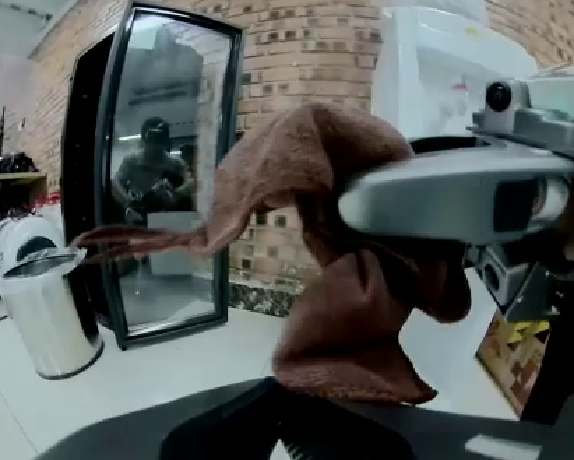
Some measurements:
Question: Along the viewing direction, how far away is the spot at (x=196, y=330)?
Answer: 24.6 in.

Question: what's the real distance the spot at (x=85, y=284) to the spot at (x=158, y=284)
Answer: 8.7 in.

Question: Which is nearer to us in this shot, the spot at (x=384, y=179) or the spot at (x=158, y=284)?
Answer: The spot at (x=384, y=179).

Question: How much distance separates the camera from the spot at (x=148, y=182)?
Answer: 20.5 in.

Question: What's the camera depth reading for the spot at (x=374, y=112)?
Answer: 19.4 in.

Question: Where along the depth axis is the spot at (x=252, y=311), counting from the camera?
Answer: 32.4 in.

Question: Tell me the distance from the camera to the spot at (x=85, y=284).
Answer: 17.7 in.

Question: How far would I have to move to get from the spot at (x=196, y=330) to the spot at (x=148, y=182) in a straight line?
Answer: 19.4 in.

